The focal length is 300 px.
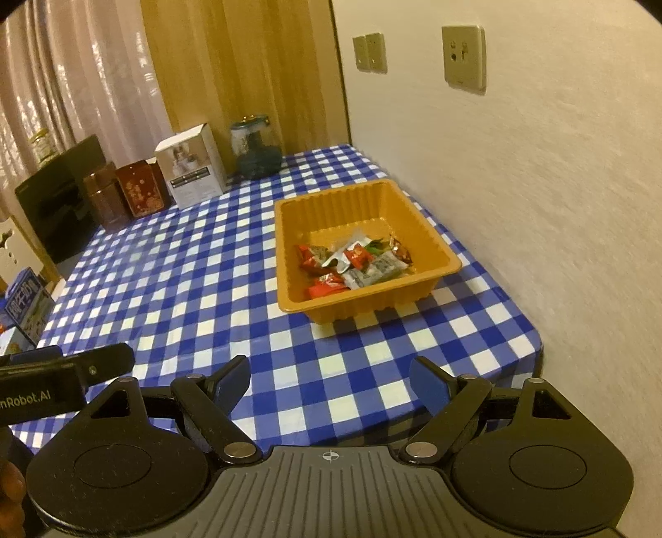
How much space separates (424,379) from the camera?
0.357ft

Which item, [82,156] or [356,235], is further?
[82,156]

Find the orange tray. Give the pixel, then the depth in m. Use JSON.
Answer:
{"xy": [449, 265], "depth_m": 0.343}

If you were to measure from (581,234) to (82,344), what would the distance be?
29.54 inches

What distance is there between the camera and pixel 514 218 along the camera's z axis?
1.072ft

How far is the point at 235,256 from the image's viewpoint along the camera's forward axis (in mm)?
547

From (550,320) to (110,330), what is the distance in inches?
26.61

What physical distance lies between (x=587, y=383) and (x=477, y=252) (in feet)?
0.84

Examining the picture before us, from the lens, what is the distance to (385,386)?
0.32 meters

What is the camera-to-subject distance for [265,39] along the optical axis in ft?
2.07

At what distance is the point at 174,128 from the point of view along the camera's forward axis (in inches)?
28.55

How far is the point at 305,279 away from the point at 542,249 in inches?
12.47

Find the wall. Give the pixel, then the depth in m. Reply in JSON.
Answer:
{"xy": [538, 187], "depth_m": 0.270}

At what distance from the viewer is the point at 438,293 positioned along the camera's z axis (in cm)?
40.3

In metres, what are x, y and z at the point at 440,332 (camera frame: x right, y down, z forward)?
(0.133, 0.056, 0.356)

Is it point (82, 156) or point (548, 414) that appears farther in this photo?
point (82, 156)

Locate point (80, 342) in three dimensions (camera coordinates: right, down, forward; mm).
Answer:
(-467, 106, 433)

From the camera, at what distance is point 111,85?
109.9cm
